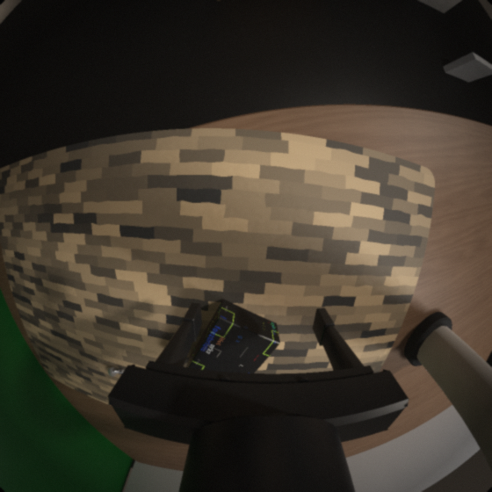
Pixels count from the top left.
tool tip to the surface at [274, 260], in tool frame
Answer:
Right: 1.6 centimeters, up: 2.6 centimeters and forward: 5.6 centimeters
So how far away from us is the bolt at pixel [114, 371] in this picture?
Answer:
23.4 centimeters
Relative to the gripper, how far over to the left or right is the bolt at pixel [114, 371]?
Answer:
Left: 20.1 centimeters
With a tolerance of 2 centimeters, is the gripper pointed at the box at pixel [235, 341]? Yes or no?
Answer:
No
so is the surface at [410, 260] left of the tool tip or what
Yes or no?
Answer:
No
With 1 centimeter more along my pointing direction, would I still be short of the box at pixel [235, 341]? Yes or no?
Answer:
Yes
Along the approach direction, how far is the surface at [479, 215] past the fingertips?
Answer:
5.7 centimeters
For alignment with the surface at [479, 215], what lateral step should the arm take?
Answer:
Right: 32.9 centimeters
